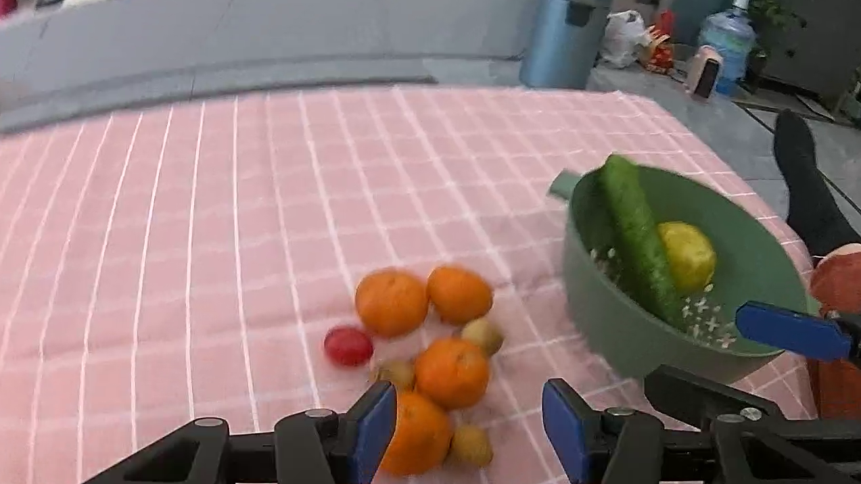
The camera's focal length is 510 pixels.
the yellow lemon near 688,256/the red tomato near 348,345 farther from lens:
The yellow lemon.
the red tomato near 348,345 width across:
3.1 centimetres.
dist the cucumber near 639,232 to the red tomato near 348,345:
21.0 centimetres.
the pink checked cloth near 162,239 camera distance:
34.4 centimetres.
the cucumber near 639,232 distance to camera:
34.2 centimetres.
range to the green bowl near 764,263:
36.2 centimetres.
